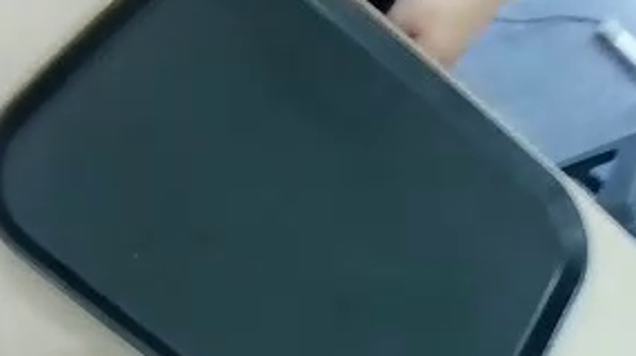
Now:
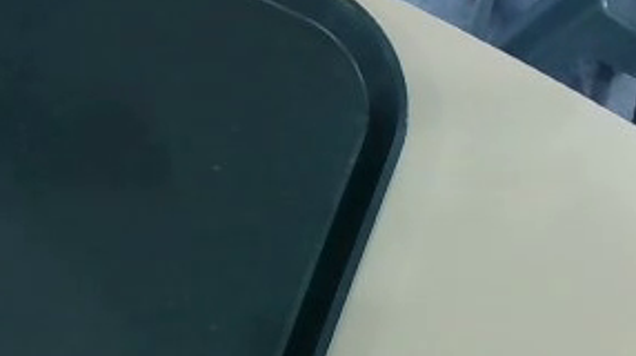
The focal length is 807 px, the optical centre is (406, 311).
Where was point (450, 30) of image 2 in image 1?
[611, 221]
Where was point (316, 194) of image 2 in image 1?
[531, 302]
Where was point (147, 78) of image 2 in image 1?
[446, 201]
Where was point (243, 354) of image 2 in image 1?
out of view
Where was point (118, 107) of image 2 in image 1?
[427, 214]
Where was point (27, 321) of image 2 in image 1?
[354, 331]
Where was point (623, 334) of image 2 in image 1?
out of view
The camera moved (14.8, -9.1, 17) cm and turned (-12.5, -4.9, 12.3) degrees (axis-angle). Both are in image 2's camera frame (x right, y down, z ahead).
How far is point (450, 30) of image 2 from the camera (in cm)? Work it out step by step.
Same point in image 1: (611, 221)
Lens distortion: too large to triangulate
Depth ≈ 36.5 cm
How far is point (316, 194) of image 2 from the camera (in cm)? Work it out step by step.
Same point in image 1: (531, 302)
Lens distortion: small
Without the rotation = (531, 302) rotated by (12.5, 4.9, -12.3) degrees = (583, 86)
Disparity in x = 583 − 316 = 267 px
Pixels from centre = 583 − 406 = 177 px
Depth = (focal length × move right − pixels from centre × move ahead) / disparity = (807 × 14.8 − 177 × 17) / 267 = (11943.6 − 3009) / 267 = 8934.6 / 267 = 33.5 cm
